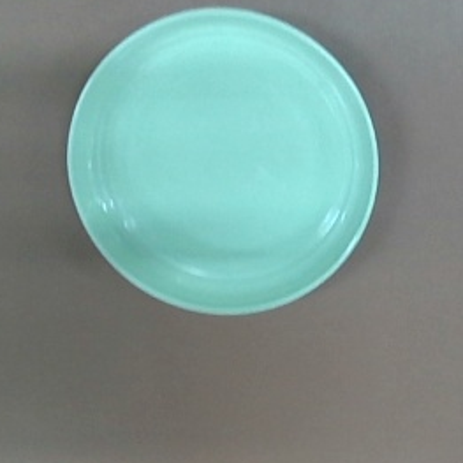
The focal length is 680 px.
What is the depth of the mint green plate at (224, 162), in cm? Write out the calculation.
True size ≈ 19.8 cm
Opposite edges: (112, 51), (334, 272)
Size in pixels = √((334 − 112)² + (272 − 51)²) = 313 px
Distance from the camera = focal length × true size ÷ size in pixels = 680 × 19.8 ÷ 313 = 43.0 cm
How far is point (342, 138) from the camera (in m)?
0.446
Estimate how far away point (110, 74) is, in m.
0.421
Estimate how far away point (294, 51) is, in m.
0.426
